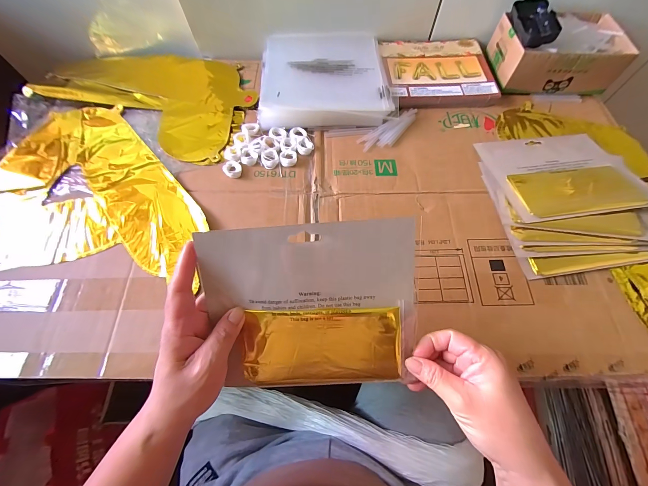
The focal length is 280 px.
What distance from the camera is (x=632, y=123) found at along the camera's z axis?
3.116ft

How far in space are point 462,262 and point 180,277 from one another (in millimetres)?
334

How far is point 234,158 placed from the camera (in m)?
0.437

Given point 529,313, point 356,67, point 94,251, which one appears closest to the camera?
point 529,313

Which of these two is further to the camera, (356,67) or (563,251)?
(356,67)

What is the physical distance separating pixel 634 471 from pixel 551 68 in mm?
755

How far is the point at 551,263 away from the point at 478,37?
1.594 feet

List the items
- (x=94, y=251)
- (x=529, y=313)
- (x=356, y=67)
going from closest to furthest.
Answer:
1. (x=529, y=313)
2. (x=94, y=251)
3. (x=356, y=67)

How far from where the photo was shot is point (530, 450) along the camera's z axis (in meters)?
0.209

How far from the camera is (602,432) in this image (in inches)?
21.20

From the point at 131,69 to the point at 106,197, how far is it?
326 millimetres

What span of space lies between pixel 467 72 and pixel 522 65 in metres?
0.084

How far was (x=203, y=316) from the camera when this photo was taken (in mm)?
255

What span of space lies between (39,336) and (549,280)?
25.48 inches

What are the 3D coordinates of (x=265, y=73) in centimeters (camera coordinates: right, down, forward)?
(-10.7, -30.8, 50.5)

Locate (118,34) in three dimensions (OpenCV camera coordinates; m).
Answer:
(-0.472, -0.480, 0.640)

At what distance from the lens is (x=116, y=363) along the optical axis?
1.093 ft

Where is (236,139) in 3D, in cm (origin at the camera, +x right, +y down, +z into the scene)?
(-14.5, -17.1, 45.8)

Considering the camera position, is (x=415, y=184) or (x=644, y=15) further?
(x=644, y=15)

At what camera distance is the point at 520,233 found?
14.40 inches

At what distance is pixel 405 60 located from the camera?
20.64 inches

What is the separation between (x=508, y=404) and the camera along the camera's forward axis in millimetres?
219

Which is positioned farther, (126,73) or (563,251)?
(126,73)
